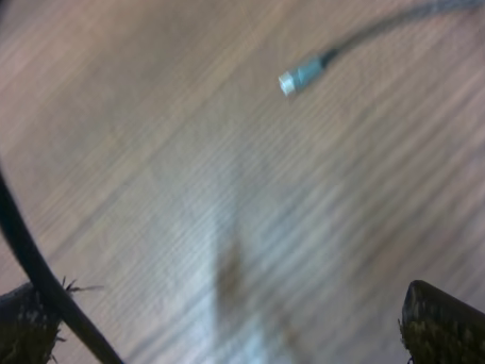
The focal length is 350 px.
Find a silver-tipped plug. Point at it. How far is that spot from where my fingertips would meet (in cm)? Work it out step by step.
Where the fingertips would meet: at (236, 297), depth ≈ 9.5 cm
Silver-tipped plug: at (296, 80), depth ≈ 21.4 cm
Ahead = object depth − fingertip depth = 21.4 − 9.5 = 11.9 cm
Right of the fingertips ≈ 3.7 cm
Down from the fingertips ≈ -9.1 cm
Straight-line distance = √(ahead² + right² + down²) = √(11.9² + 3.7² + (-9.1)²) = 15.4 cm
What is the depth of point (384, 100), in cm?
20.0
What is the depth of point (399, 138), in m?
0.194
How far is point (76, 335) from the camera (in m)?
0.212
